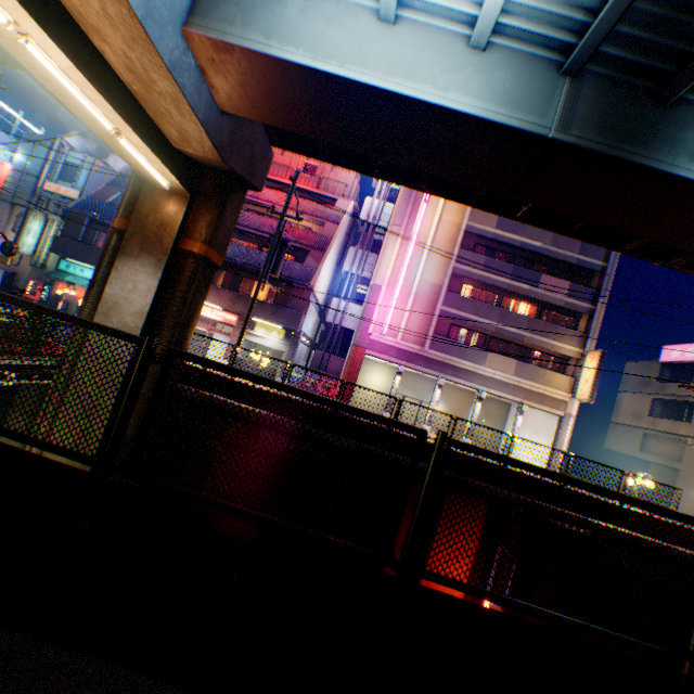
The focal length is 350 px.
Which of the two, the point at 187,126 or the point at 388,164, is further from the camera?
the point at 388,164

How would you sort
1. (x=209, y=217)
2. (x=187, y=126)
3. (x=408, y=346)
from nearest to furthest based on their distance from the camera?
1. (x=187, y=126)
2. (x=209, y=217)
3. (x=408, y=346)

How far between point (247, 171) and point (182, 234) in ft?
9.42

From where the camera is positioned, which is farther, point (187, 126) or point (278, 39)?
point (187, 126)

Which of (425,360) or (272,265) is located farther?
(425,360)

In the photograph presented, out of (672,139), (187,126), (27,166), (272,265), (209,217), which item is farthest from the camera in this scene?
(27,166)

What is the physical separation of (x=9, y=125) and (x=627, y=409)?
9380cm

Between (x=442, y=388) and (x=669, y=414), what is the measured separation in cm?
1775

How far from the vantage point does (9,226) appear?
2683cm

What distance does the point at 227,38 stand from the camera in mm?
6551

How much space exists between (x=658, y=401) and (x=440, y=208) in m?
24.8

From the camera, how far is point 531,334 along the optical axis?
2370 cm

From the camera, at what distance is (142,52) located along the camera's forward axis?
6.30 m

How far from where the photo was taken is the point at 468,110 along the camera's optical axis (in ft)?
21.0

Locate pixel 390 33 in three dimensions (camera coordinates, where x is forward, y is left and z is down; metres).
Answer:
(6.53, -0.83, -5.91)

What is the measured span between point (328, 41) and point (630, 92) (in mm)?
5697

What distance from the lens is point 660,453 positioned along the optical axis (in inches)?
1067

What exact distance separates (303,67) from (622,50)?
18.6 ft

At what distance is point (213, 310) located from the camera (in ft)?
79.7

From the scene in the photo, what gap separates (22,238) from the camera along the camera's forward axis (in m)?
25.1

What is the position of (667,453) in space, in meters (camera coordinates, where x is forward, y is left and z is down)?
(26.59, -24.56, 8.19)

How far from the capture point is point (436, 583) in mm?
11766

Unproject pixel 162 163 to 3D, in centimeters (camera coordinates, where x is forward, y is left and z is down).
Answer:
(920, 490, -487)
